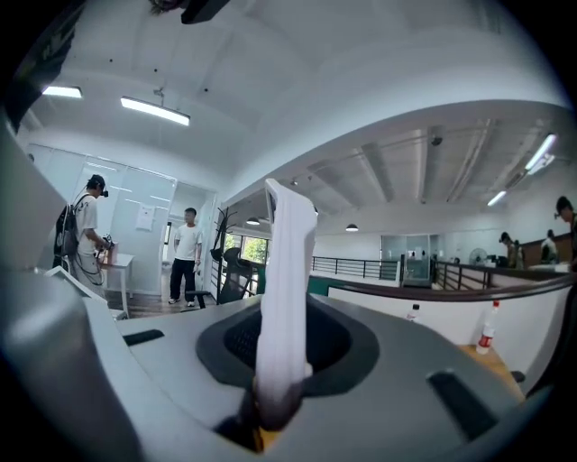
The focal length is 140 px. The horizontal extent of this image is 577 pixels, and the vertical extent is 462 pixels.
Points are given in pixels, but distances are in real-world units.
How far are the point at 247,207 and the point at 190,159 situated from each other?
3.235m

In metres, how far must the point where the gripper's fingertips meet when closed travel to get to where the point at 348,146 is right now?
1.338

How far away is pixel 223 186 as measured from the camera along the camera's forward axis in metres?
2.964

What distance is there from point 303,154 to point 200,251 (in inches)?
89.08

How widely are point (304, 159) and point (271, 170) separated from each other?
48.3 cm

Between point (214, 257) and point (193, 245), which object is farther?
point (193, 245)

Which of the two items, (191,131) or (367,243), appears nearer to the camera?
(191,131)

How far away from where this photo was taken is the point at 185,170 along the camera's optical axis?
2.401 m

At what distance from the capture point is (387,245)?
4.706m

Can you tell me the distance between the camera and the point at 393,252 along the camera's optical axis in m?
4.488

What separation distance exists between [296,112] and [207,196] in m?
2.795

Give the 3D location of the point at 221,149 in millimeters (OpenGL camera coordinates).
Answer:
(-1630, 1890, -2785)

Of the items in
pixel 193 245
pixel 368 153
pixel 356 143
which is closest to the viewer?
pixel 356 143

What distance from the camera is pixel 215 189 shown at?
285.2 cm

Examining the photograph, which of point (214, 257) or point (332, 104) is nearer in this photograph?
point (332, 104)

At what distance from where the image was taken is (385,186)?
3.602 meters

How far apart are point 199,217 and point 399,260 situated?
22.386ft

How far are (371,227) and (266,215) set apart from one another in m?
4.475

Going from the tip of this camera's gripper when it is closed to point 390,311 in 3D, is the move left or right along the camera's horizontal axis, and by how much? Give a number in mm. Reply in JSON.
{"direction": "right", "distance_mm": 505}

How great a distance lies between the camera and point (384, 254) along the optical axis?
185.98 inches

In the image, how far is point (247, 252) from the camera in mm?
6231

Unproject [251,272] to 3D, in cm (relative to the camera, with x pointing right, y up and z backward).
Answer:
(-32.7, -37.2, -110.3)

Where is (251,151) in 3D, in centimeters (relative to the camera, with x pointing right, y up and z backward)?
(-69.1, 142.2, -226.1)

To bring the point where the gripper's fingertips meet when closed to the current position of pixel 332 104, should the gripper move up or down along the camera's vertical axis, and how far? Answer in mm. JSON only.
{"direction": "up", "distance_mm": 1326}

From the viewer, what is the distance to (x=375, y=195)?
4146 mm

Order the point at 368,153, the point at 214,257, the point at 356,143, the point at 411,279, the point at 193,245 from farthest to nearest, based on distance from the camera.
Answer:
the point at 411,279 > the point at 368,153 > the point at 193,245 > the point at 214,257 > the point at 356,143

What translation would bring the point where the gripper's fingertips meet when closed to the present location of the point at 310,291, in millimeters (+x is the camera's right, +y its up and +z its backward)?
(155, -388, -794)
